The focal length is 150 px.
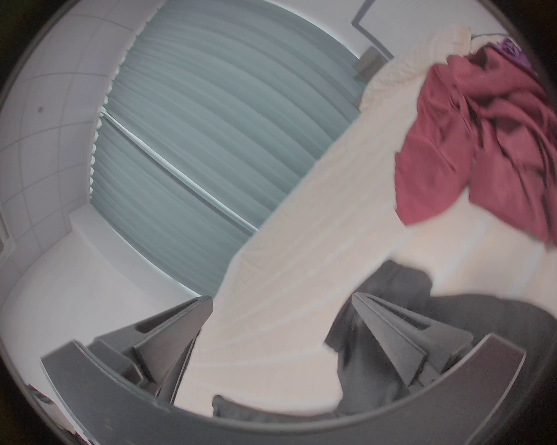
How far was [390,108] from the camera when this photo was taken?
1.339ft

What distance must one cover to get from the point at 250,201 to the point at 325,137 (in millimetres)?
862

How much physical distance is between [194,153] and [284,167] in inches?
32.58

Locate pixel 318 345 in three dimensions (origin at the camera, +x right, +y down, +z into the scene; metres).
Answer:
(0.060, 0.181, 0.181)

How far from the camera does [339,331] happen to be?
0.17 meters

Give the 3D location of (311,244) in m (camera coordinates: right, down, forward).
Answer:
(0.086, 0.055, 0.383)

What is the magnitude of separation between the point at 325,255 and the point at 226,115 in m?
1.30

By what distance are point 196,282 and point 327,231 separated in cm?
220.9

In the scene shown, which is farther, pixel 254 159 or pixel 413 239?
pixel 254 159

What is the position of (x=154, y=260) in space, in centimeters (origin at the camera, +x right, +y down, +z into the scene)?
(-178.3, 54.1, 174.9)

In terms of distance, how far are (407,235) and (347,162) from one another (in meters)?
0.40

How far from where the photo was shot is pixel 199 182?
1300 millimetres

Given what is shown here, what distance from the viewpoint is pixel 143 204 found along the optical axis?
4.545 feet

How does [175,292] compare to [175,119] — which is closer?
[175,119]

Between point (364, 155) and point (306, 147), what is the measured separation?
2.748 feet

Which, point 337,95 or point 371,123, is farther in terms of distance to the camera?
point 337,95

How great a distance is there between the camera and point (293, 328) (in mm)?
244

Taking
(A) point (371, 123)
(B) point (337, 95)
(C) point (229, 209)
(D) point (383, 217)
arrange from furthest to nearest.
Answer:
(C) point (229, 209) → (B) point (337, 95) → (A) point (371, 123) → (D) point (383, 217)

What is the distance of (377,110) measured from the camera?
505 millimetres

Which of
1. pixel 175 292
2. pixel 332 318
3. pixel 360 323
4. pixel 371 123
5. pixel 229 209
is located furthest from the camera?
pixel 175 292

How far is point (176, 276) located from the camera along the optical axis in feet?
6.15

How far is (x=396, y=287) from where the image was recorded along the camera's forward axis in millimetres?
138

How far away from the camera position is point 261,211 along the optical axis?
142.0 centimetres
